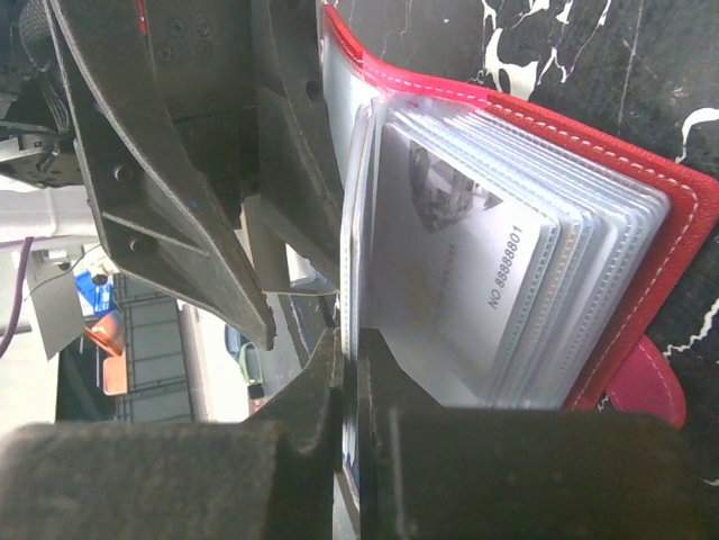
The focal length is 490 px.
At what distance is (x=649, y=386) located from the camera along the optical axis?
116 mm

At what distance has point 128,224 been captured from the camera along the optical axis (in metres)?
0.173

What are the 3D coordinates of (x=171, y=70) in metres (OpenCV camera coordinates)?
(-0.066, -0.070, 0.171)

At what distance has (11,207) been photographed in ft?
1.402

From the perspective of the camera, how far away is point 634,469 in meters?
0.032

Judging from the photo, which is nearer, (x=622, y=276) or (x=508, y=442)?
(x=508, y=442)

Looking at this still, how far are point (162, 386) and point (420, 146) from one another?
110.83 inches

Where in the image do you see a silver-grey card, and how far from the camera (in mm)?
[469, 270], 113 mm

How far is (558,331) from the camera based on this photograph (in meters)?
0.111

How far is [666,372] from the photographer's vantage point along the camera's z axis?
0.114 metres

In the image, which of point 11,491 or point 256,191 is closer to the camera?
point 11,491

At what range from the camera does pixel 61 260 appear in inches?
43.24

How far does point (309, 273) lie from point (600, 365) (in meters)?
0.182

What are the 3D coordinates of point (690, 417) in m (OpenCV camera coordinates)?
(0.077, 0.034, 0.111)

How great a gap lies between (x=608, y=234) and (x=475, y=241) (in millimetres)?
27

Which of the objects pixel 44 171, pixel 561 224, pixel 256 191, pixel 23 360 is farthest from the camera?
pixel 23 360

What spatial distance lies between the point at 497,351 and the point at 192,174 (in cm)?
10.6

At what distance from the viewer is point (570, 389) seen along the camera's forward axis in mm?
128
